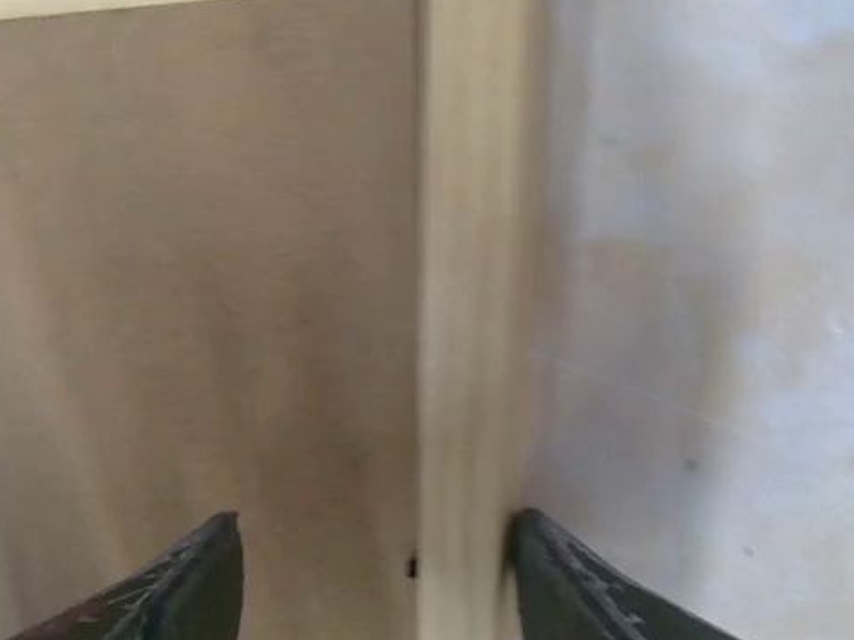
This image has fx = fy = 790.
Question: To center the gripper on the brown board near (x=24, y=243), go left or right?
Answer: left

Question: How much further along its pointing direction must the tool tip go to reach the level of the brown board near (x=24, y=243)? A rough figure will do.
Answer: about 6 centimetres

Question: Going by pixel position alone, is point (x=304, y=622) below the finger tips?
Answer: yes

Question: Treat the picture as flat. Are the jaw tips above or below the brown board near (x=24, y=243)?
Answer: below

